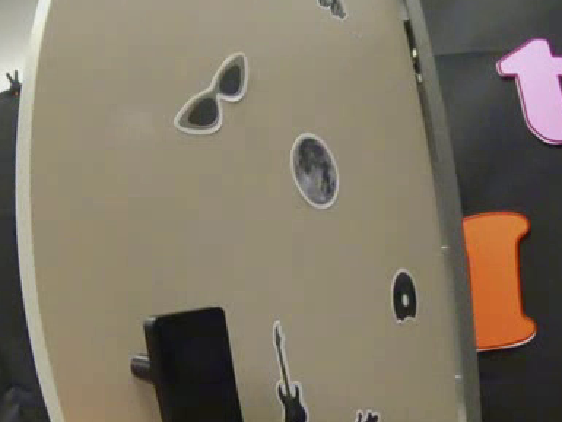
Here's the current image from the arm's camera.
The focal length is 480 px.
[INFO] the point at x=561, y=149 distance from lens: 78.6 centimetres
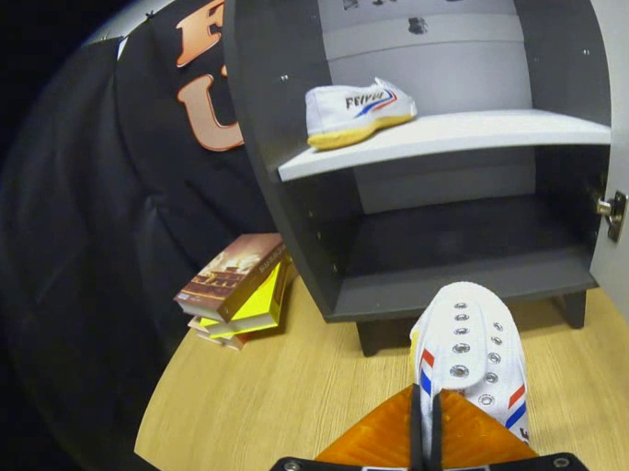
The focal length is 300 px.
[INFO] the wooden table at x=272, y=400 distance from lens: 39.1 centimetres
